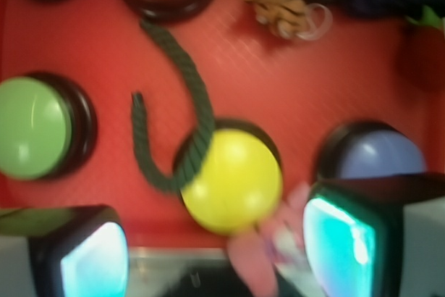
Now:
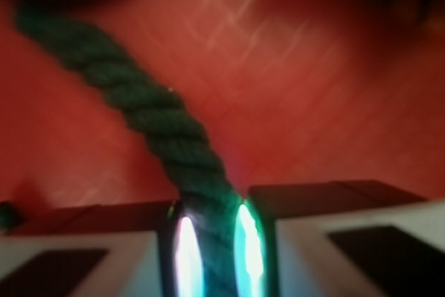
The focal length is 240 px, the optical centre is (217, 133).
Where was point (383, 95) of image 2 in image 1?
[275, 65]
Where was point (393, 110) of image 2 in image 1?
[279, 71]
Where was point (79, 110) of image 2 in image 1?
[161, 58]
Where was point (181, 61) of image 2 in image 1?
[200, 45]
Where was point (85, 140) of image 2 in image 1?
[161, 69]
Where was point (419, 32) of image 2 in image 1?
[290, 42]
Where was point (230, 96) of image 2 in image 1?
[216, 59]
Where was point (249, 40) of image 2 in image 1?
[224, 40]
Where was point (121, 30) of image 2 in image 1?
[181, 32]
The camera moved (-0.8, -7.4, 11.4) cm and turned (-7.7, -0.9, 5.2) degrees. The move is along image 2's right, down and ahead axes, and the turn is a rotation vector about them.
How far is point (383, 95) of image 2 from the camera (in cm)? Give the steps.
In image 1: (275, 65)
Lens distortion: too large to triangulate
Estimated depth ≈ 7.2 cm
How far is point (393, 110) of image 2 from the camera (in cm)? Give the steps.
In image 1: (279, 71)
Lens distortion: too large to triangulate
Estimated depth ≈ 7.4 cm
